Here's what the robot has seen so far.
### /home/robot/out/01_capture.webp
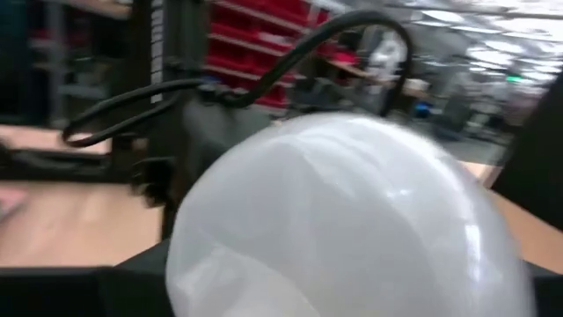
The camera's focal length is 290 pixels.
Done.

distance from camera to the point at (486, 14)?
4.54 m.
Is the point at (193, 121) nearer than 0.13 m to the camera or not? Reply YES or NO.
NO.
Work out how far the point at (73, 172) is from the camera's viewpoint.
0.44 m.
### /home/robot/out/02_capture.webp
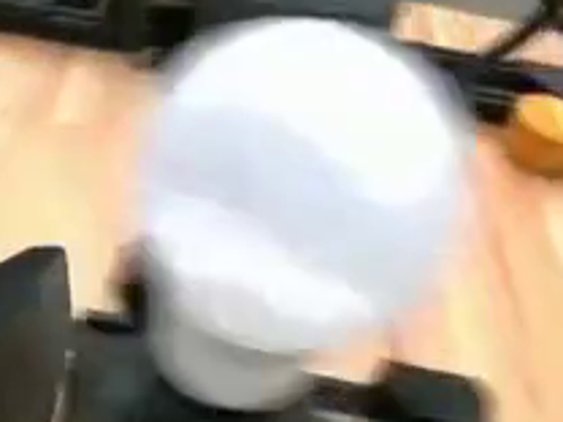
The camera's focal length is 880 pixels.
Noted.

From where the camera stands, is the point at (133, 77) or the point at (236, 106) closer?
The point at (236, 106).
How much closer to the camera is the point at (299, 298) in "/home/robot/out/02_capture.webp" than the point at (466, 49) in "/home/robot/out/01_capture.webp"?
4.57 m.
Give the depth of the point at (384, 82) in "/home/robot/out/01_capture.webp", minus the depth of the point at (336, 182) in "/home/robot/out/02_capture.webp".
2.86 m.
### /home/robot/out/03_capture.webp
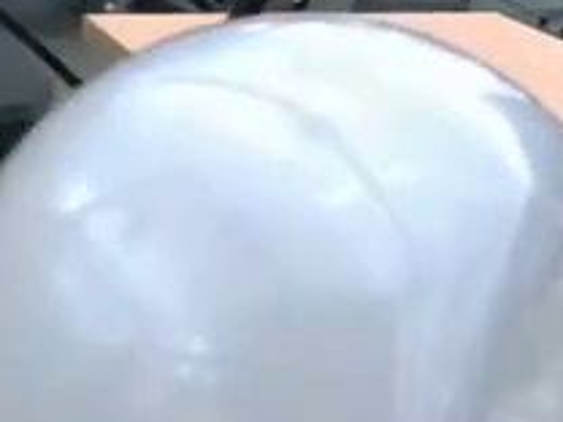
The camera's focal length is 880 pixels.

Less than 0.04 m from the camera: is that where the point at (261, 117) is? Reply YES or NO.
NO.
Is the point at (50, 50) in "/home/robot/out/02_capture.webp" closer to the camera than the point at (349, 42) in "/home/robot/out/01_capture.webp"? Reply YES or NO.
YES.
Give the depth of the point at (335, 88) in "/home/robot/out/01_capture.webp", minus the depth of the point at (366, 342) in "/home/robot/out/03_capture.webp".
3.42 m.
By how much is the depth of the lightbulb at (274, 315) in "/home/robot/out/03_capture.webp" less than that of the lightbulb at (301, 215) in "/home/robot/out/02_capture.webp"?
0.07 m.
